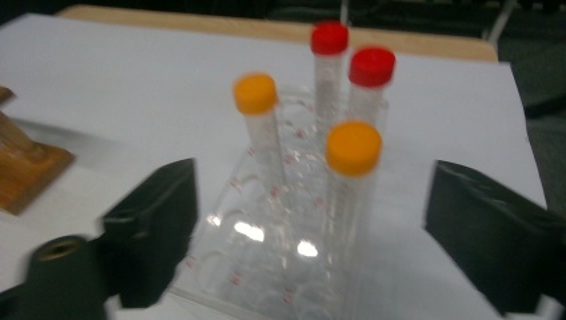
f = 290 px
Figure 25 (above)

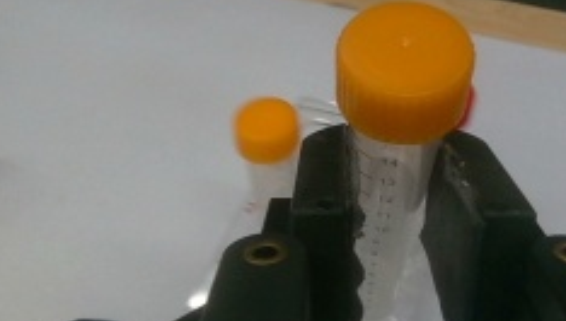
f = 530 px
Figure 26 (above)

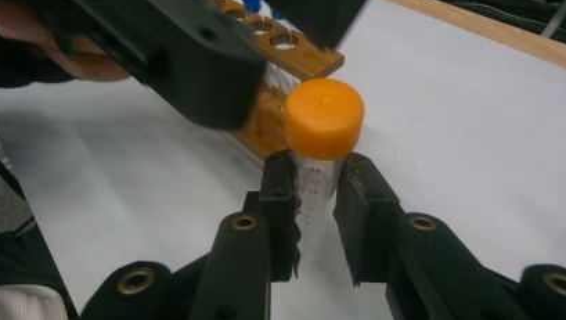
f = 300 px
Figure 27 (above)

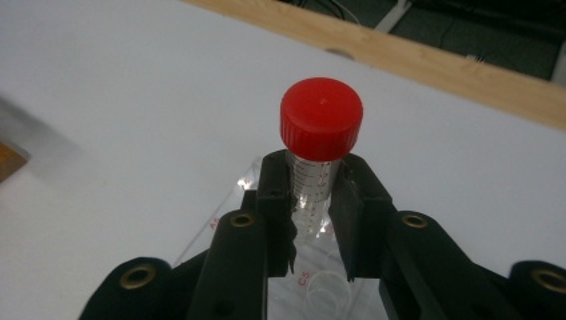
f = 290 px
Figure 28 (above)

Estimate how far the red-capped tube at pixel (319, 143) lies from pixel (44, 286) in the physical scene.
22.1 cm.
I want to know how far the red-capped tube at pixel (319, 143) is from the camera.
6.7 cm.
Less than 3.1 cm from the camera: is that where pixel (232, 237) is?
No.
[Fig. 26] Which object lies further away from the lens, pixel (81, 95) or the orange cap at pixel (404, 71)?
Pixel (81, 95).
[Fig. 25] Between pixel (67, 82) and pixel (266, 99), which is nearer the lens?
Pixel (266, 99).
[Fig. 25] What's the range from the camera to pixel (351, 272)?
18.5 cm.
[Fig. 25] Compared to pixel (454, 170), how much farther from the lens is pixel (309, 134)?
11.3 cm.
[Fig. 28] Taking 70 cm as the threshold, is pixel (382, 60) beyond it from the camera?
No.
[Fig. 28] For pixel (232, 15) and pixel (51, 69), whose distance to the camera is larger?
Pixel (232, 15).
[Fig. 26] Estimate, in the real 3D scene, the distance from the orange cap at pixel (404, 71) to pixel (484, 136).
28.8 cm.
